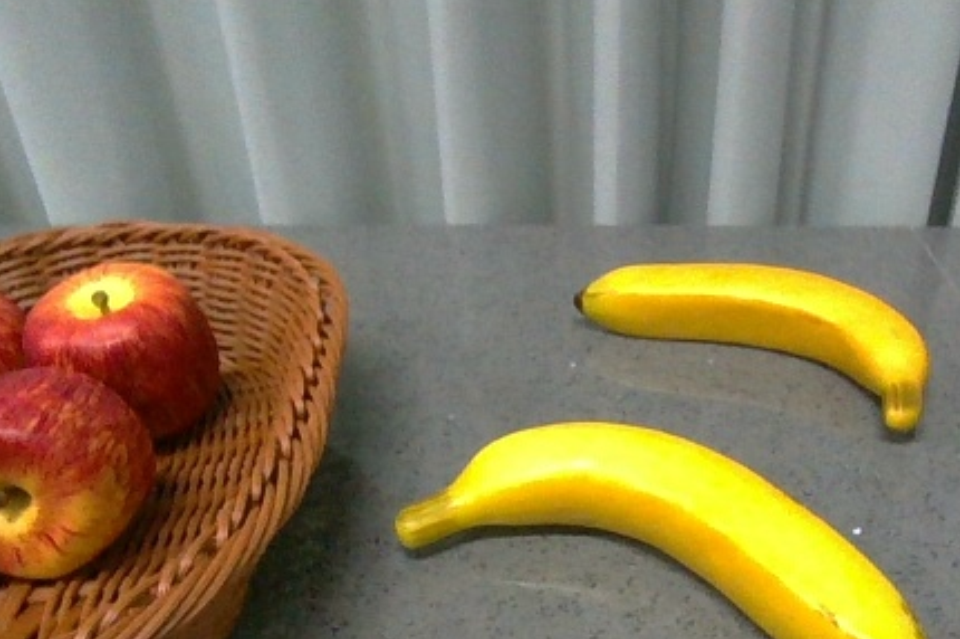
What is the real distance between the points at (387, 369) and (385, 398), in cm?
2.8
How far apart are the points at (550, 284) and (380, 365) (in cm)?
13.7
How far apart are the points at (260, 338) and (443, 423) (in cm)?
10.1
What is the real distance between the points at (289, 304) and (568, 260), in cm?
22.2
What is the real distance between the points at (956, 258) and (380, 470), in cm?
42.4
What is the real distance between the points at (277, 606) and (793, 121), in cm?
52.0
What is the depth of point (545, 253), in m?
0.590
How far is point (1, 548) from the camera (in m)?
0.295
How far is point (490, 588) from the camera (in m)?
0.324
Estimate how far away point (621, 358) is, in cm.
46.9
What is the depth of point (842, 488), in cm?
37.3
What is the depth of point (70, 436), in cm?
28.8
